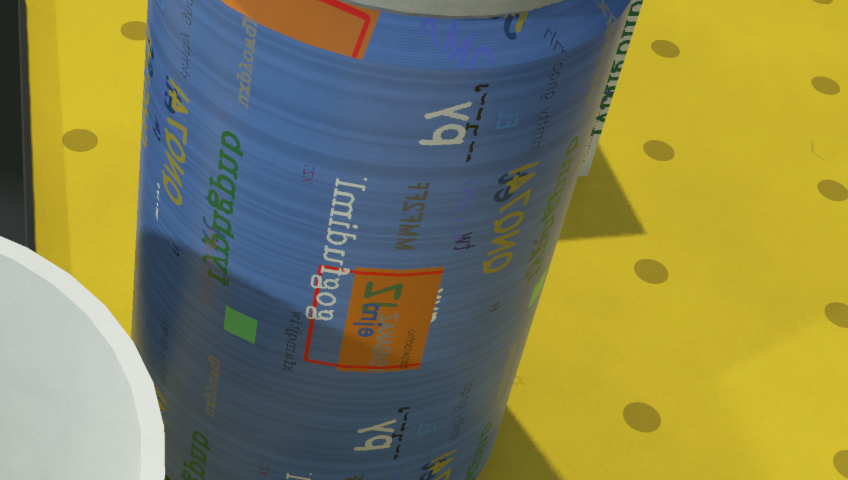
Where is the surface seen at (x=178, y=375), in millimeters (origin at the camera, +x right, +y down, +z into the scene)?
(-44, 25, 276)

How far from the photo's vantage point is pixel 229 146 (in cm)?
23.4

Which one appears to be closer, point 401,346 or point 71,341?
point 71,341

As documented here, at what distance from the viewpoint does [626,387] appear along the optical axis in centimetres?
34.3

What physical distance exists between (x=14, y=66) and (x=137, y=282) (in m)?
0.115

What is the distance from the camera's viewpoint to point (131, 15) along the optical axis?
412 mm

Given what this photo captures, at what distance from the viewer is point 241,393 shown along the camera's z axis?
0.268 m

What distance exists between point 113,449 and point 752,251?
215 millimetres

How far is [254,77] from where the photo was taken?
0.222 metres

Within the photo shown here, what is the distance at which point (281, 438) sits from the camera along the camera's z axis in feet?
0.893

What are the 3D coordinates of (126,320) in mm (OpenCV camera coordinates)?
(-65, 18, 333)

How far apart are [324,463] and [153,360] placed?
0.123ft

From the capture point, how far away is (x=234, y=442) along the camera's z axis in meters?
0.277

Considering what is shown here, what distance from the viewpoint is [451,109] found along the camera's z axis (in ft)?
0.725

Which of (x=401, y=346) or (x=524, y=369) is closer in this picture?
(x=401, y=346)

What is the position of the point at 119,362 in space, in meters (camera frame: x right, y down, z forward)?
(-0.041, 0.017, 0.206)

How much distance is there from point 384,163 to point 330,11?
25mm

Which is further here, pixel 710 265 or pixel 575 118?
pixel 710 265

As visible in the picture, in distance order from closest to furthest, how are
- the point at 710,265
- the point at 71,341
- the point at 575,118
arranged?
the point at 71,341, the point at 575,118, the point at 710,265

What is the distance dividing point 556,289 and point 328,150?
0.478 ft

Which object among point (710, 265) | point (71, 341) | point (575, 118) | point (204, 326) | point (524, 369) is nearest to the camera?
point (71, 341)

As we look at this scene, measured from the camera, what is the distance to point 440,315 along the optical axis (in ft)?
0.832

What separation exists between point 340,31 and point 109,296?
142 millimetres
